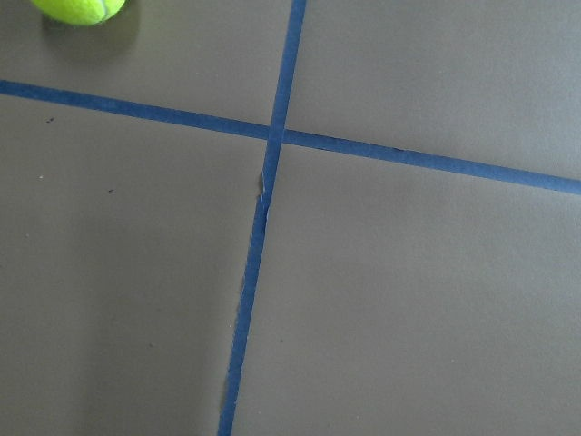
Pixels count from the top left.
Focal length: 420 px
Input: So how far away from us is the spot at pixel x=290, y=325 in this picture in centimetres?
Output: 31 cm
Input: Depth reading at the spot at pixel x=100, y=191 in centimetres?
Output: 30 cm
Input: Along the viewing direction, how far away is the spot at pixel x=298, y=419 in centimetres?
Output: 31 cm
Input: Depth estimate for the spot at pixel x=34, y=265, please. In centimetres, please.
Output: 30 cm
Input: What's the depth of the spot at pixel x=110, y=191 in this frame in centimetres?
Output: 30 cm
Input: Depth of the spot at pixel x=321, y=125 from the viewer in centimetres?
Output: 30 cm
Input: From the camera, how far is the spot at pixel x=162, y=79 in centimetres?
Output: 30 cm
